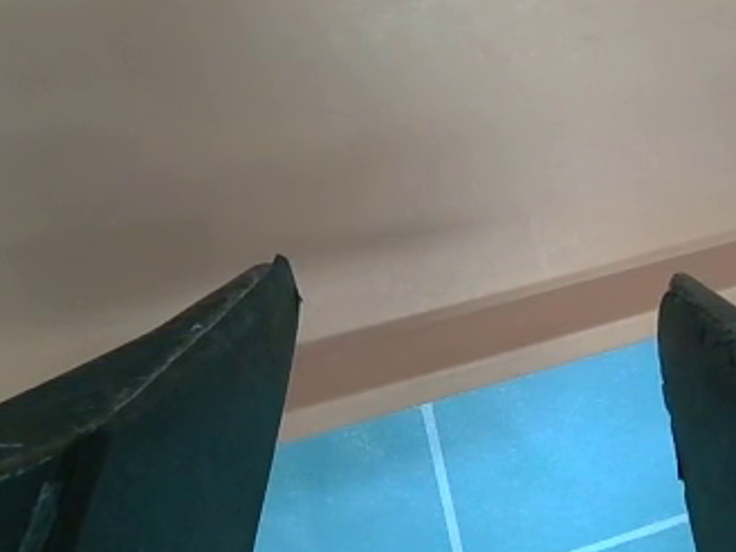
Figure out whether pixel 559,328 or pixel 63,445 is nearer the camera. Pixel 63,445
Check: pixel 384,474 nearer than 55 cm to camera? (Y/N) Y
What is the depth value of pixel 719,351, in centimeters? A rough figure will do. Approx. 11 cm
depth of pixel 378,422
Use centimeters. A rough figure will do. Approx. 25 cm
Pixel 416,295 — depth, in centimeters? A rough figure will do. Approx. 22 cm
